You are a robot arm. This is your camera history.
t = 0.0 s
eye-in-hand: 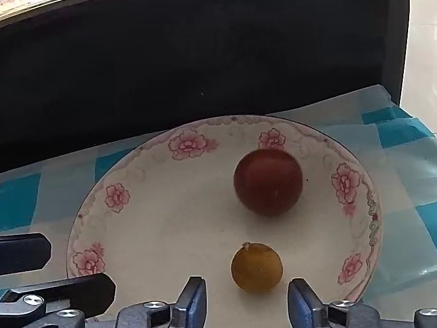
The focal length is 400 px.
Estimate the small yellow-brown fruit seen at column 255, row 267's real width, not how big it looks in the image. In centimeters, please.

2.8

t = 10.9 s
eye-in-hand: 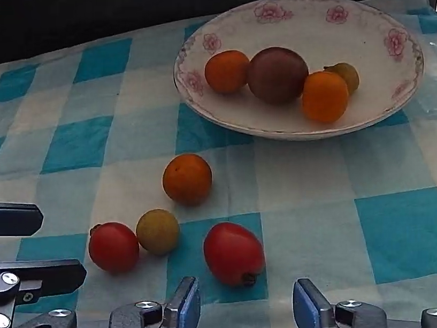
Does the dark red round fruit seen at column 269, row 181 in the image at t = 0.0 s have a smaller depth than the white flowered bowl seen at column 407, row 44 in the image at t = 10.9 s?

Yes

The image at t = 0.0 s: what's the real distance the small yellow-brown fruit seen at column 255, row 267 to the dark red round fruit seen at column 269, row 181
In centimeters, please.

5.1

